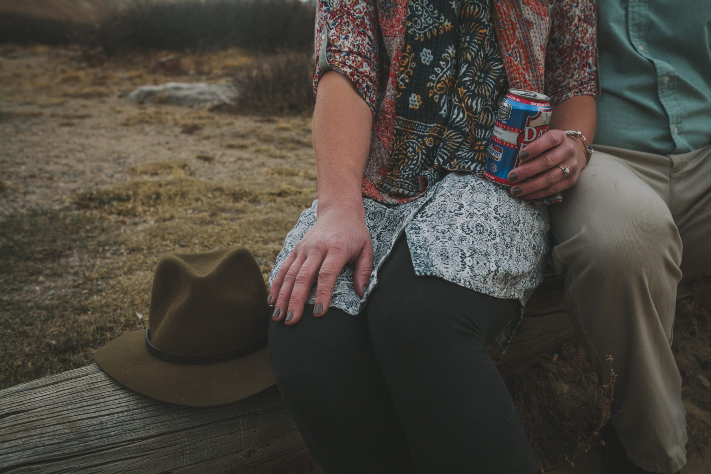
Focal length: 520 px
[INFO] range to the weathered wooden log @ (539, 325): 0.86 meters
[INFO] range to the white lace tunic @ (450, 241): 0.58 meters
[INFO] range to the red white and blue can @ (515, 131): 0.62 meters
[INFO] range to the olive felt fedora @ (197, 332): 0.65 meters
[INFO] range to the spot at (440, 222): 0.60 meters
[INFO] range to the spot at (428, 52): 0.69 meters
